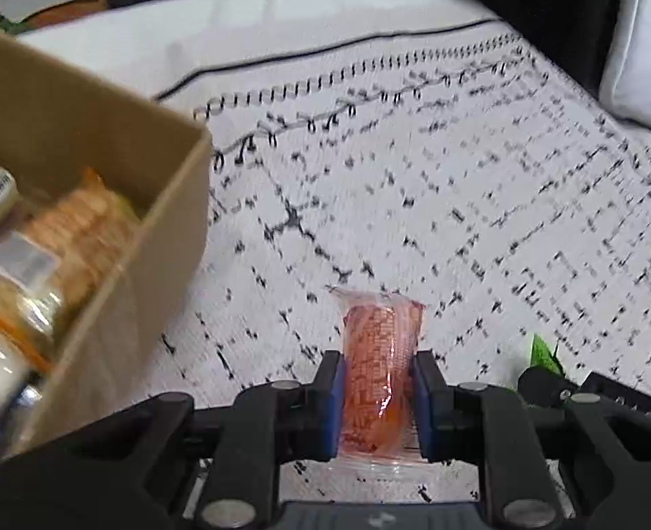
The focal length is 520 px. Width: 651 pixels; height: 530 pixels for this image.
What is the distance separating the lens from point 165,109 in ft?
0.564

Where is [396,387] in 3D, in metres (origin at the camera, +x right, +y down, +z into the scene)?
(0.020, 0.035, 0.142)

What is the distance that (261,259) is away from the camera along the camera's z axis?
260mm

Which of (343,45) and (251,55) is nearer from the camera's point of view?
(251,55)

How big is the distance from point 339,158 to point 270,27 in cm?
13.1

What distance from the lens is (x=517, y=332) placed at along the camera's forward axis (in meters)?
0.285

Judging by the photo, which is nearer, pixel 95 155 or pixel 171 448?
pixel 171 448

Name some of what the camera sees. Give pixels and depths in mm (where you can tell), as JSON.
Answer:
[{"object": "orange snack packet", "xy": [379, 367], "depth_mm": 144}, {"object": "open cardboard box", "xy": [61, 111], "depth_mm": 185}, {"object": "green packet", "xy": [540, 353]}, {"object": "patterned bedspread", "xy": [489, 193], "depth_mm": 342}]

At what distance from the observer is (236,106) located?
306mm

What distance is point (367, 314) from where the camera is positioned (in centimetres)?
15.2

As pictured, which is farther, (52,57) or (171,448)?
(52,57)

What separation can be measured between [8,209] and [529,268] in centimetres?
30.5

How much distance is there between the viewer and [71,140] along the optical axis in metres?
0.194

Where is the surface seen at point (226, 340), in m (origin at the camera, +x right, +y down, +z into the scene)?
(-0.046, 0.035, 0.231)

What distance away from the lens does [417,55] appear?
0.405m

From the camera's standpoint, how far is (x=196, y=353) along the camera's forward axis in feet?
0.733

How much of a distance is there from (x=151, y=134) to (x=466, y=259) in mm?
199

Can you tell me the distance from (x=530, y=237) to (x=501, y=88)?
0.176 m
